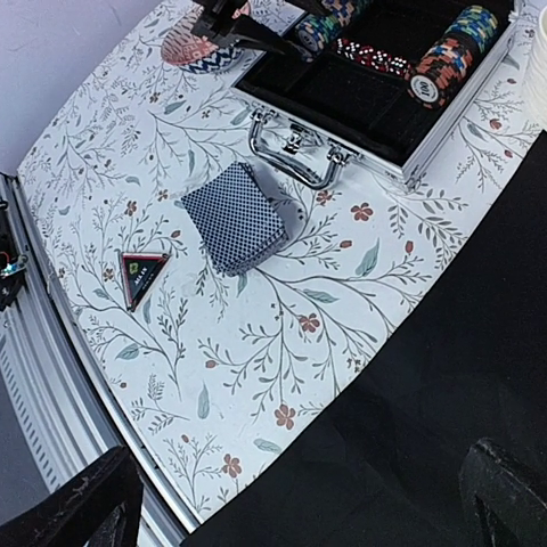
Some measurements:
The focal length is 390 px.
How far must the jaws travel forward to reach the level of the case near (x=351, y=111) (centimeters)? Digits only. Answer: 29.4
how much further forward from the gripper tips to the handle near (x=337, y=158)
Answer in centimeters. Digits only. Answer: 24.2
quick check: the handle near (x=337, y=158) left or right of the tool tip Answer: right
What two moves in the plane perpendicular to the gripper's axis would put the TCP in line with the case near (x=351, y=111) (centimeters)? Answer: right: 5.0; up: 7.8
